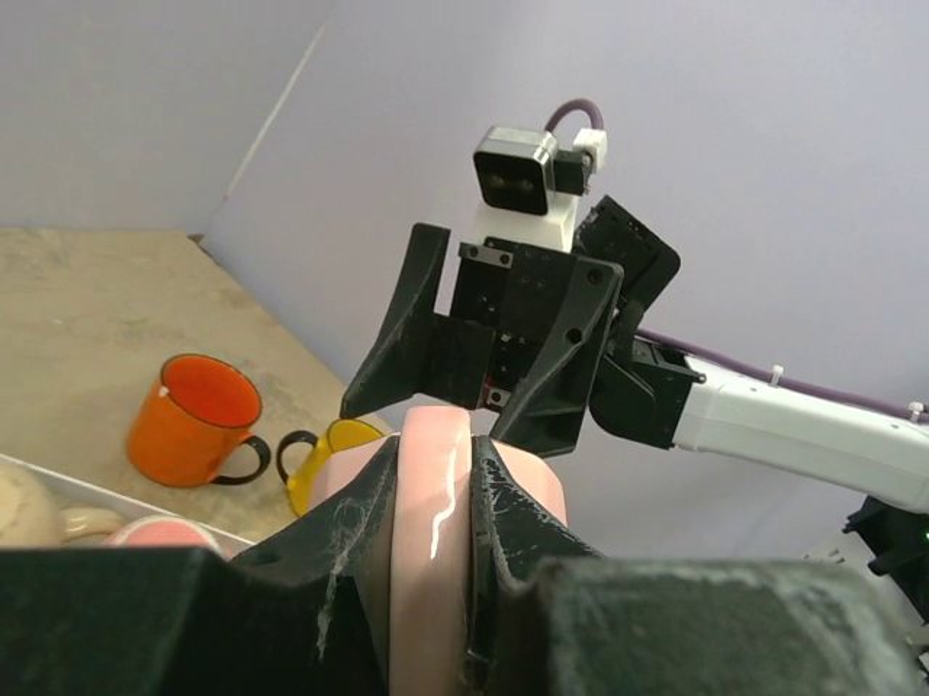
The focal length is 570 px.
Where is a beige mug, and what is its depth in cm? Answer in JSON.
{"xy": [34, 521], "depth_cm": 26.5}
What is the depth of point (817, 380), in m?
0.662
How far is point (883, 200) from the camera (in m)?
0.613
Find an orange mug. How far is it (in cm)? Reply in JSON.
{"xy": [172, 438], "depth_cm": 45.7}
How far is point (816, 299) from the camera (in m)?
0.649
